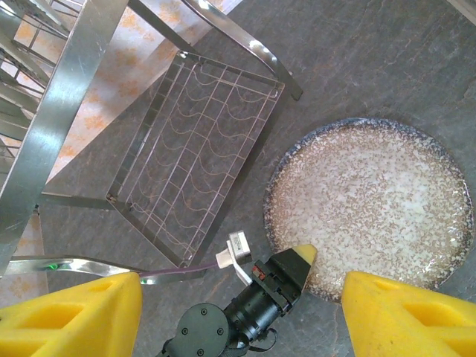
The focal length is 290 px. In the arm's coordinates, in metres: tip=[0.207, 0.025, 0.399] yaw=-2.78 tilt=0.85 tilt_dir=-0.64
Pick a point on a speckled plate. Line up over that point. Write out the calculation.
Speckled plate: at (369, 190)
Spot straight below the gripper: (380, 252)
Offset right in the image ≈ -0.006 m
Offset up in the image ≈ 0.090 m
Image right, in the arm's axes = (cos(yaw), sin(yaw)) = (cos(-2.78), sin(-2.78)) = (-0.935, -0.354)
Image up, in the arm's axes = (-sin(yaw), cos(yaw)) = (0.354, -0.935)
Move = offset right × image right + offset up × image up = -0.006 × (-0.935, -0.354) + 0.090 × (0.354, -0.935) = (0.037, -0.082) m
Goal = tip + move = (0.207, 0.025) + (0.037, -0.082) = (0.244, -0.057) m
Distance to move = √(0.037² + (-0.082)²) = 0.090 m
Already lined up (within 0.02 m)? 0.090 ≥ 0.02, so no
